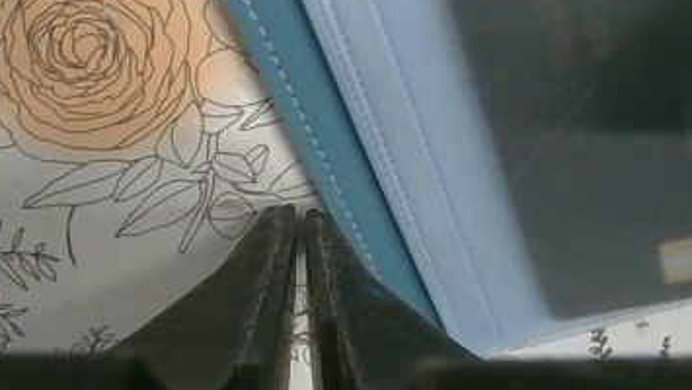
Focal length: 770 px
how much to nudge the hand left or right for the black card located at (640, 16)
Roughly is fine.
6 centimeters right

